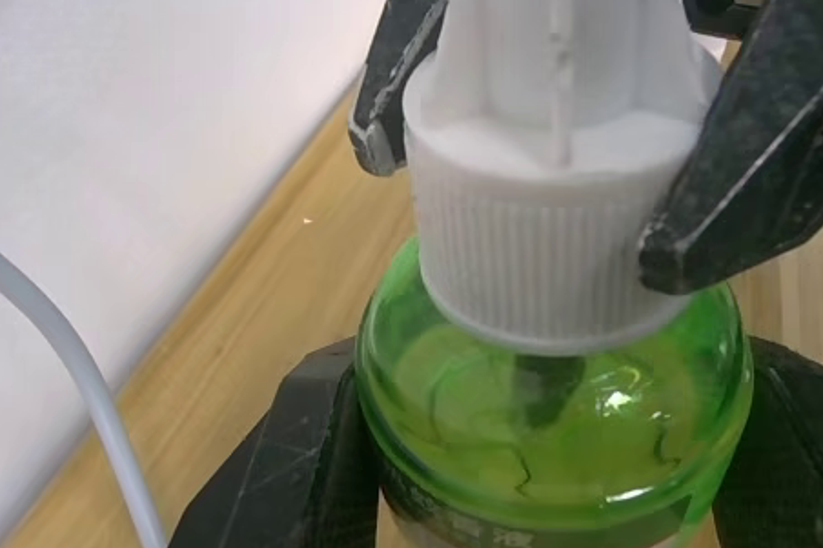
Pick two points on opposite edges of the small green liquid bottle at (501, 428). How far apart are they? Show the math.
Actual span ≈ 3.7 cm
Edge pixels: (361, 406), (728, 464)
Span in the image = √((728 - 361)² + (464 - 406)²) = 372 px
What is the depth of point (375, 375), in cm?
7.2
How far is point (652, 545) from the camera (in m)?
0.072
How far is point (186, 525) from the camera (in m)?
0.062
